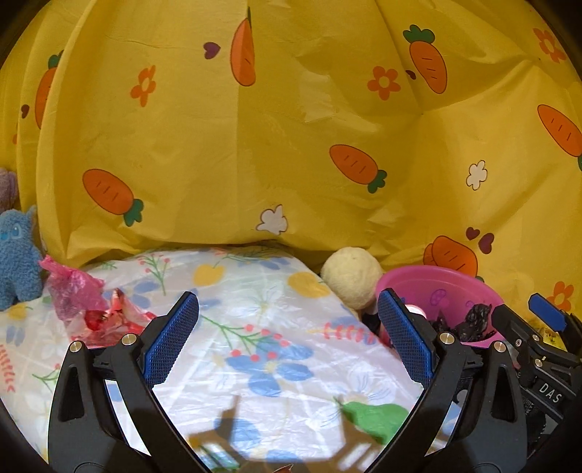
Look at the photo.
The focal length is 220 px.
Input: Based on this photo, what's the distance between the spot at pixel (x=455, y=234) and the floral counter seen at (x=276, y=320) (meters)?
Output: 0.430 m
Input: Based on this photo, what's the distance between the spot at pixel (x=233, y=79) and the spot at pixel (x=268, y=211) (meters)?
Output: 0.235 m
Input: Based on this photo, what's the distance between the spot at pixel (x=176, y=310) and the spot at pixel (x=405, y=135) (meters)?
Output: 0.594 m
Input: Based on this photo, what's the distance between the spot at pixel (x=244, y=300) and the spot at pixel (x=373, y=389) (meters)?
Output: 0.231 m
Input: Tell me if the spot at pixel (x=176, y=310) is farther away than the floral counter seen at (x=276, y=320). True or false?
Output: false
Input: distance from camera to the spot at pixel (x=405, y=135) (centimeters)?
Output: 47.3 cm
